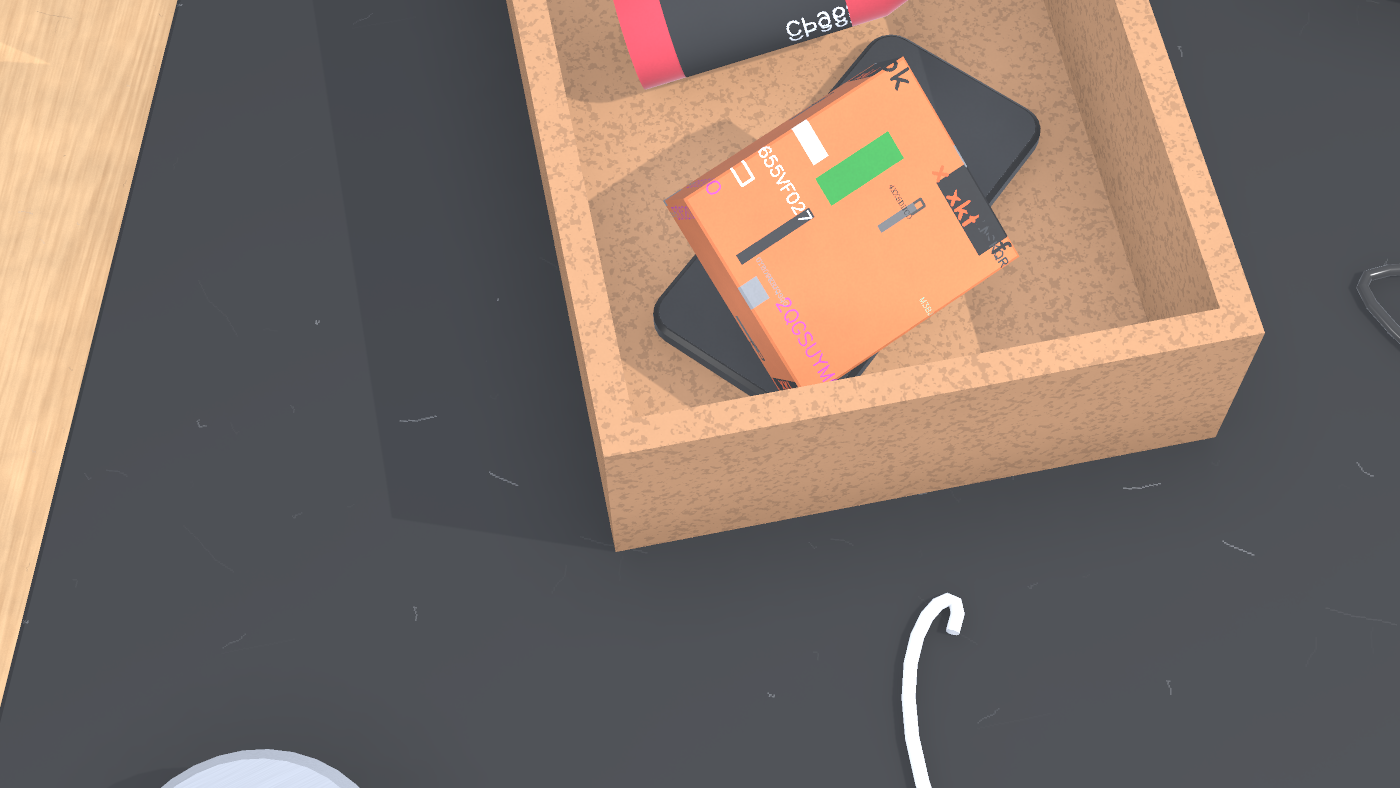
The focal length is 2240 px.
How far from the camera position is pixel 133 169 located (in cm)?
175.5

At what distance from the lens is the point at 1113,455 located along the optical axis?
729 mm

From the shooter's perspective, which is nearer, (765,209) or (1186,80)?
(765,209)

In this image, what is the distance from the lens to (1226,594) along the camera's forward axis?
2.327ft

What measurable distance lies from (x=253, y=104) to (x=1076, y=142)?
0.290 meters

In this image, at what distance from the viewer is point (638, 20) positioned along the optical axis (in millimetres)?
753

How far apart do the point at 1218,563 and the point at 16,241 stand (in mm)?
1241

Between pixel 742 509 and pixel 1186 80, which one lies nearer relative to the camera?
pixel 742 509

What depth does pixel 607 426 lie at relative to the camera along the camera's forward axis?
2.147 ft

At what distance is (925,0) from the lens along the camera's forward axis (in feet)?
2.641

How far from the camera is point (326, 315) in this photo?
0.756m

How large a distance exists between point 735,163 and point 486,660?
0.174 metres

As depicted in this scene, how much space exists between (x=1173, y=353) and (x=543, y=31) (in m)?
0.223

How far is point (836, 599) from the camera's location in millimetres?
710

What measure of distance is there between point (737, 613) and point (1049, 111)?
0.215m

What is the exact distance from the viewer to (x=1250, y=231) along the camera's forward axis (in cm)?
76.6

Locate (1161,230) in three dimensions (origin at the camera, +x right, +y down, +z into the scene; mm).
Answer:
(147, -52, 713)

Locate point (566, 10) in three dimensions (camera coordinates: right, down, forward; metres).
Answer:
(-0.048, -0.138, 0.805)

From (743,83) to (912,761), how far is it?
252mm

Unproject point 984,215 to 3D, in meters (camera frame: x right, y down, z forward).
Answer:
(0.091, -0.057, 0.712)
